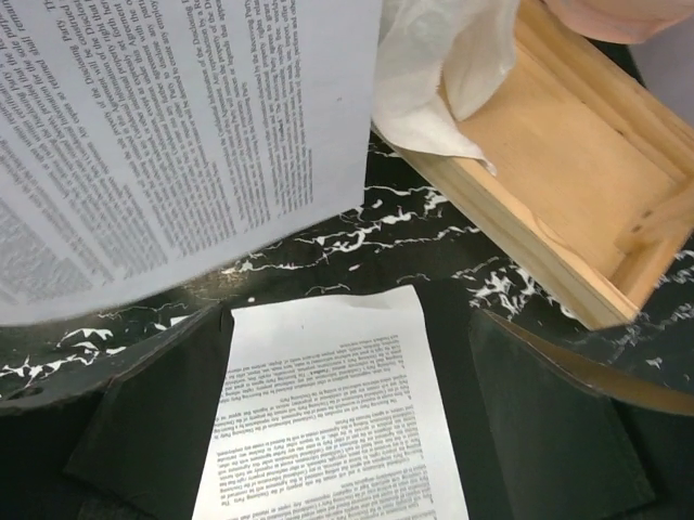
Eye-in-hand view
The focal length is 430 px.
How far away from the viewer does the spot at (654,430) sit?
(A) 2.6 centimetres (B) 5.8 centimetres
B
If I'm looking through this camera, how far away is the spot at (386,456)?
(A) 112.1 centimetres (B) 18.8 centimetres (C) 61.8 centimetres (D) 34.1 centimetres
D
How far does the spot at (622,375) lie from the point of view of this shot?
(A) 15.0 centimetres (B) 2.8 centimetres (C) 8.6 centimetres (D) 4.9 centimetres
C
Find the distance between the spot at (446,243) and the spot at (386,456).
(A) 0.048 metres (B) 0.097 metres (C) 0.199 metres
C
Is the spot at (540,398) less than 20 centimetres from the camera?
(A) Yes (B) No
A
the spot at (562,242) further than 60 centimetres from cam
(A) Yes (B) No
B
